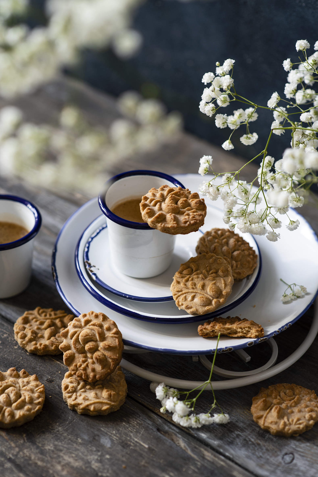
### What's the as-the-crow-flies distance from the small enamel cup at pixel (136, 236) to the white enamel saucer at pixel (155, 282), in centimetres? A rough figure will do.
6 cm

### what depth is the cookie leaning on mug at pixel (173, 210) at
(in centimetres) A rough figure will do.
51 cm

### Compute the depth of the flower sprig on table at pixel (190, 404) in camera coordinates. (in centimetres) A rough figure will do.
51 cm

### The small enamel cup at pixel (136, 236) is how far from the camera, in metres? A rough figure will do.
0.53 m

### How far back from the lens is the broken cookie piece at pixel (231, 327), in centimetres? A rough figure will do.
51 cm

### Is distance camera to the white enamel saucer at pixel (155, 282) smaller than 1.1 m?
yes

